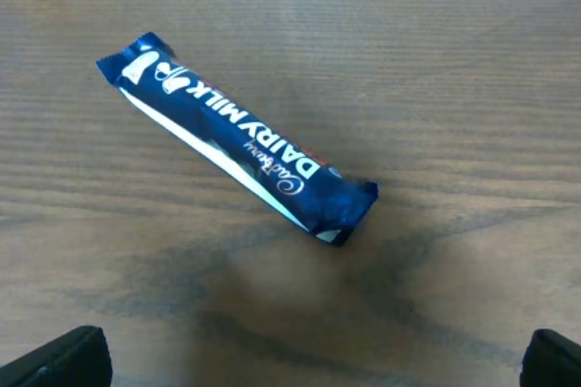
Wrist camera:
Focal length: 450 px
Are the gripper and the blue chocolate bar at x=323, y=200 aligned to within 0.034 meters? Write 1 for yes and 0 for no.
1
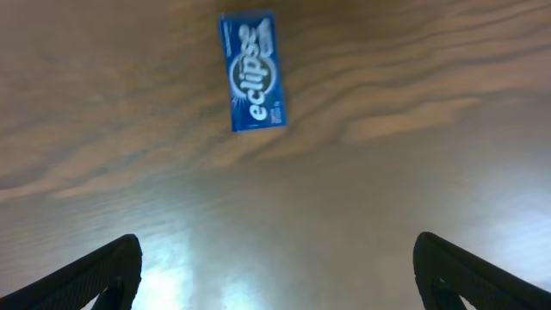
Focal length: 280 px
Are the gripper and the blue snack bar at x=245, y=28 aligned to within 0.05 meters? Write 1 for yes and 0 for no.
0
